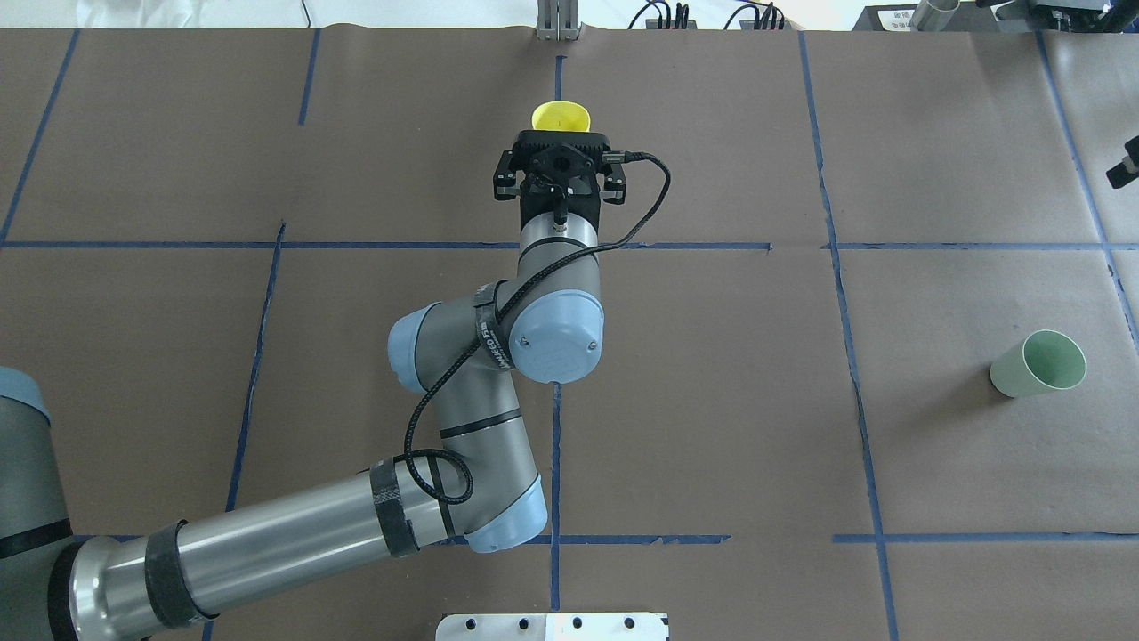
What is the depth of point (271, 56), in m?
1.021
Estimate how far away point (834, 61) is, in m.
1.021
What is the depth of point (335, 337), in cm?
84.8
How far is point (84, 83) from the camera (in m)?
0.988
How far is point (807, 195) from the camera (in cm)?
93.2
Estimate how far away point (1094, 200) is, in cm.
93.1
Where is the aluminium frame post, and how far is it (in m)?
(556, 20), 0.991 m
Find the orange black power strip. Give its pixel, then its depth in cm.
(654, 16), 115.3 cm
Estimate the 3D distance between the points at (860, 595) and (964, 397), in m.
0.298
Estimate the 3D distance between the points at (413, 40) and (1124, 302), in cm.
113.5
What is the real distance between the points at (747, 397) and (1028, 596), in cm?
39.3
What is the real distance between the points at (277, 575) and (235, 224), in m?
0.594
